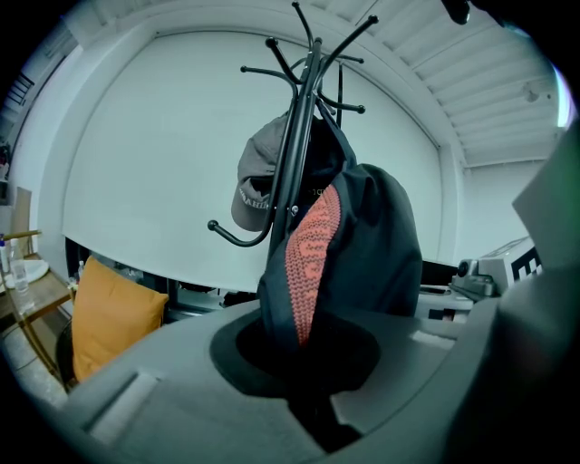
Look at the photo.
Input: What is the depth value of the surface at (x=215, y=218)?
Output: 52.7 centimetres
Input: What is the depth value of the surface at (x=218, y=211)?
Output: 53.0 centimetres
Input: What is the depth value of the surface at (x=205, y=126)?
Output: 48.1 centimetres
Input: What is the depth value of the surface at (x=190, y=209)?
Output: 49.6 centimetres
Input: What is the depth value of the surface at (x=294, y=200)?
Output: 20.2 centimetres
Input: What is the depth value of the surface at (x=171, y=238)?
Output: 47.5 centimetres
